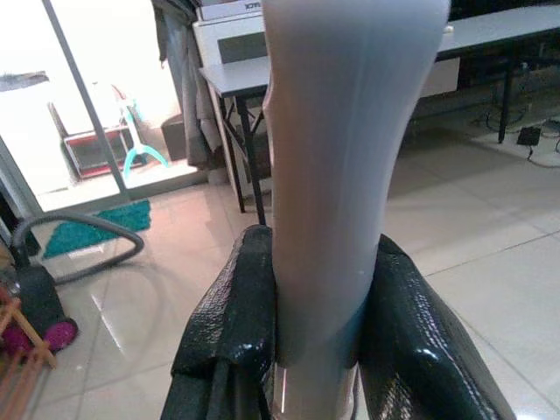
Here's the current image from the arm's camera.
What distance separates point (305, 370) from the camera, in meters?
approximately 0.076 meters
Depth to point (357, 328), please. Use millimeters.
approximately 71 millimeters
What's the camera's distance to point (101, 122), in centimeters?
approximately 168.1 centimeters
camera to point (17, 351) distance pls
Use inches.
approximately 38.6 inches
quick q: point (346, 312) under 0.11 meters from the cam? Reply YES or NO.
YES
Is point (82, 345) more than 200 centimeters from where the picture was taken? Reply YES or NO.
NO
